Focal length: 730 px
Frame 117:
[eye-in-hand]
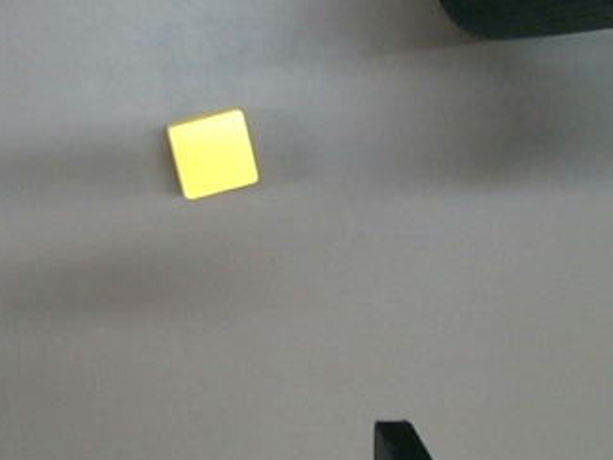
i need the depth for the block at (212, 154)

roughly 473 mm

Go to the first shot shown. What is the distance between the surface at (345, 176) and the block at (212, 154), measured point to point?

roughly 111 mm

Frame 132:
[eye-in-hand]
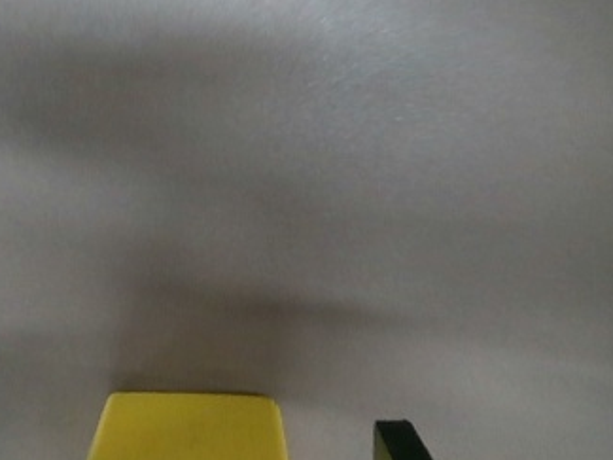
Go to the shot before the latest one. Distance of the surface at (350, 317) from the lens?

roughly 560 mm

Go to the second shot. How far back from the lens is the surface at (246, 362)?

roughly 212 mm

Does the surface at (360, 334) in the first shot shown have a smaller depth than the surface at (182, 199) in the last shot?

nope

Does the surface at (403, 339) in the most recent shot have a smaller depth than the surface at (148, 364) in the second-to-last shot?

yep

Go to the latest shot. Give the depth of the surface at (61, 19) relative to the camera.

roughly 184 mm

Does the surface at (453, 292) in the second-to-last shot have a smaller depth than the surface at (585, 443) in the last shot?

nope

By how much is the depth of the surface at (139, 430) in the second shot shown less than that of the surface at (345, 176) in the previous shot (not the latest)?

351 mm

